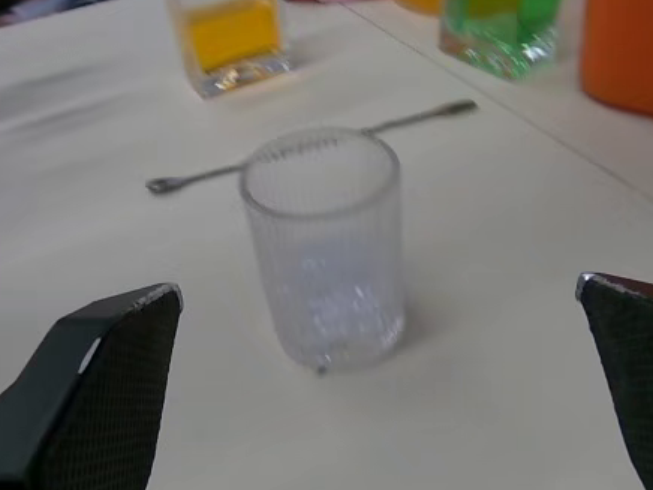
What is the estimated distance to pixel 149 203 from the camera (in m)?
0.401

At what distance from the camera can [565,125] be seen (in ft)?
1.400

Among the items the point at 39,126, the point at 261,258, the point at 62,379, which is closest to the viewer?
the point at 62,379

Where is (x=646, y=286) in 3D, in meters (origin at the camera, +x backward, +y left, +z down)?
(-0.087, -0.048, 0.006)

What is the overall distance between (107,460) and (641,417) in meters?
0.074

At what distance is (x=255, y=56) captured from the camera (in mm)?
507

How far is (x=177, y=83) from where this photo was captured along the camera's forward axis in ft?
1.775

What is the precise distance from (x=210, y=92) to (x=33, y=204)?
176 mm

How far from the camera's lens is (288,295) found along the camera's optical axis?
0.849 feet

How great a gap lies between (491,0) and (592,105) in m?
0.113

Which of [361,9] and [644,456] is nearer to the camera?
[644,456]

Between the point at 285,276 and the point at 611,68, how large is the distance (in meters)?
0.303

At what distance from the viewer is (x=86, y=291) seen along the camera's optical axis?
0.341 meters

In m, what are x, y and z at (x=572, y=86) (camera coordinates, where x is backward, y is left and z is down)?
(-0.471, -0.198, -0.127)

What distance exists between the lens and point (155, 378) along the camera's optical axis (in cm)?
8.5

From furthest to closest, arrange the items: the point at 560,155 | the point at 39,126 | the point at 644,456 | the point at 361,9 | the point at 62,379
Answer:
1. the point at 361,9
2. the point at 39,126
3. the point at 560,155
4. the point at 644,456
5. the point at 62,379

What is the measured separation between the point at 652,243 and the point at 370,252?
0.182 metres

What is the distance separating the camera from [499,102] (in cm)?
46.4

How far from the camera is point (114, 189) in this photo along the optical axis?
418 millimetres

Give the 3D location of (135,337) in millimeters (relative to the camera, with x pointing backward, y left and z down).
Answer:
(-78, 26, 12)

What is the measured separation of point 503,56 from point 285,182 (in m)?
0.285

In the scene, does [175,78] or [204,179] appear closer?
[204,179]

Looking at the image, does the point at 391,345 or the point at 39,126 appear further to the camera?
the point at 39,126
